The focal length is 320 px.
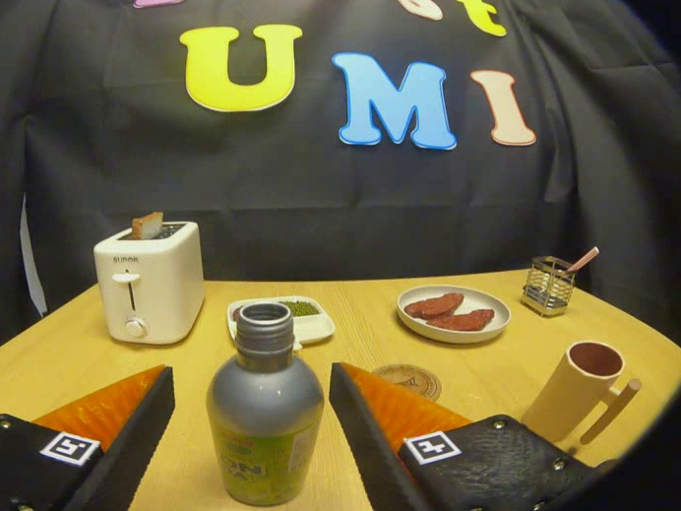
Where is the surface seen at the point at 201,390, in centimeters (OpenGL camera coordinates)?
(-13.3, -16.5, -27.9)

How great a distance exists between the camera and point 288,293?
601 mm

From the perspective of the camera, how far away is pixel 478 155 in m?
0.773

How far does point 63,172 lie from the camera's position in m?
0.527

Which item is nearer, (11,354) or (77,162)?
(11,354)

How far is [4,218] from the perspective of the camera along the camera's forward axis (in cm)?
43.1

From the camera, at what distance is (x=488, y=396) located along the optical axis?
0.969 feet

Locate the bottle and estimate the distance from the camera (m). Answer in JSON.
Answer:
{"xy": [265, 418], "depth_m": 0.113}

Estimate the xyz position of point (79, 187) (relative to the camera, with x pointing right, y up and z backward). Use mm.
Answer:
(-619, 186, -556)

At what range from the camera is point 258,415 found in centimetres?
11.3

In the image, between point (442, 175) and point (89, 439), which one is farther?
point (442, 175)

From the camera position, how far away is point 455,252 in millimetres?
813

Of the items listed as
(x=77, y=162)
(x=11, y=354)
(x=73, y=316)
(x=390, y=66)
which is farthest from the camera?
(x=390, y=66)

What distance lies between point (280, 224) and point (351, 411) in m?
0.623

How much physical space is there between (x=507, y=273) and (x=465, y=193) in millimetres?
268

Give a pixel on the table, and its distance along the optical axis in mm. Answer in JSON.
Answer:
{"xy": [59, 359], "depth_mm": 253}

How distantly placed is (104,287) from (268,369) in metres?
0.306

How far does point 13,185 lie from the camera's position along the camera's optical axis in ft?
1.468

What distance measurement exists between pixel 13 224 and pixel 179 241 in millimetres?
612
